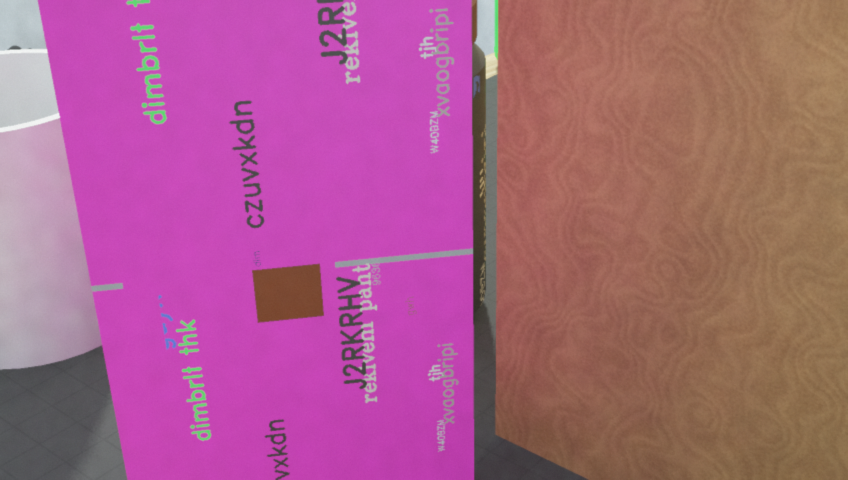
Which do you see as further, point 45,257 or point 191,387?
point 45,257

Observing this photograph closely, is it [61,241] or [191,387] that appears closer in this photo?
[191,387]

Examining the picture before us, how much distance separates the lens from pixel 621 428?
281 millimetres

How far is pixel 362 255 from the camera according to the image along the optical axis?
20.0cm

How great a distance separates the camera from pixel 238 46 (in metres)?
0.179

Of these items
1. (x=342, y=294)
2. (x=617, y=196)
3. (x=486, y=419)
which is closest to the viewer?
(x=342, y=294)

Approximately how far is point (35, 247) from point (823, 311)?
0.215 metres

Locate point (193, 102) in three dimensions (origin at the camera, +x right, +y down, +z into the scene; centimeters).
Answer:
(-3.6, -2.2, 18.2)

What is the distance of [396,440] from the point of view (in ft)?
0.722

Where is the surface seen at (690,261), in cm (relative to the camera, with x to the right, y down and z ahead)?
(5.7, 0.5, 24.9)

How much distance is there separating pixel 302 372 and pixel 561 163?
0.278ft

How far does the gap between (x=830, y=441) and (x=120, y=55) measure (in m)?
0.163

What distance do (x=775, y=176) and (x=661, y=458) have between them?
82mm

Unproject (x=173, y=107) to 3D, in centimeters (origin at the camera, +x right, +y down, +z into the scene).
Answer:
(-3.9, -2.1, 18.2)

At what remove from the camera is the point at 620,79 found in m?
0.242

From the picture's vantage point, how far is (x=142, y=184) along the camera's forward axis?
0.615 feet

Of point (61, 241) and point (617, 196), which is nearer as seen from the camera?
point (617, 196)

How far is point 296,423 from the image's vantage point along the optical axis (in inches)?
8.45

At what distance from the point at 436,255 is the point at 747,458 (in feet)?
0.332

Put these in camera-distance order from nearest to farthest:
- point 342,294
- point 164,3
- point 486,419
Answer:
point 164,3 → point 342,294 → point 486,419

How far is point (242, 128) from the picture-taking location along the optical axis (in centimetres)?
18.6

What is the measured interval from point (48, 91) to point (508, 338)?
0.179 meters

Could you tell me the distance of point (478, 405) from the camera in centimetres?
32.4
